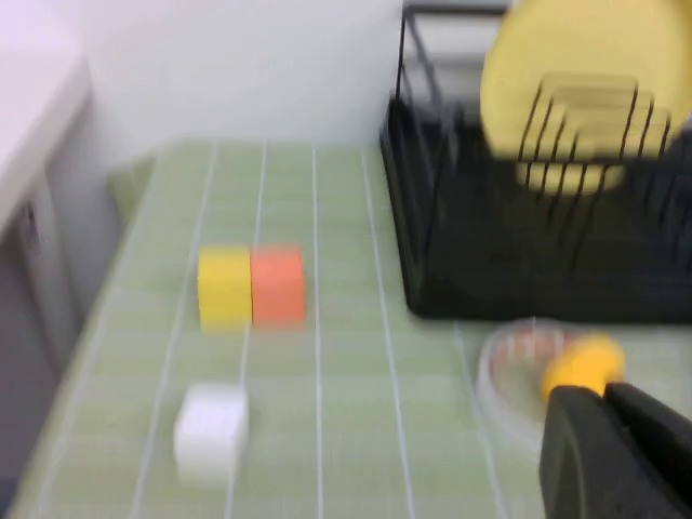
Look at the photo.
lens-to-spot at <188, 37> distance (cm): 65.3
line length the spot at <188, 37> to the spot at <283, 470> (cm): 45.6
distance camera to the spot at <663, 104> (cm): 58.4
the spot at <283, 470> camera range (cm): 38.4
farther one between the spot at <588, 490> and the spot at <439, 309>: spot at <439, 309>
